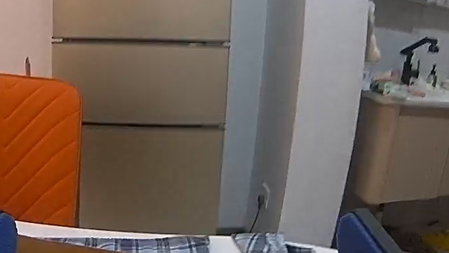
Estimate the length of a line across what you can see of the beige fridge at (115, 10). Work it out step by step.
True span: about 50.5 cm
Edge pixels: (53, 9), (229, 14)
Apparent span = sqrt((229 - 53)^2 + (14 - 9)^2) = 176 px
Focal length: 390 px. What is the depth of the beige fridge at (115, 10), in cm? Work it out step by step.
Depth = focal length * true span / apparent span = 390 * 50.5 / 176 = 111.9 cm
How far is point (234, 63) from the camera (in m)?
1.632
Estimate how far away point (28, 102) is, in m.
0.704
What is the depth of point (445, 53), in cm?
163.7
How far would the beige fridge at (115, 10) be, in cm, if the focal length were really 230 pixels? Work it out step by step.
Depth = focal length * true span / apparent span = 230 * 50.5 / 176 = 66.0 cm
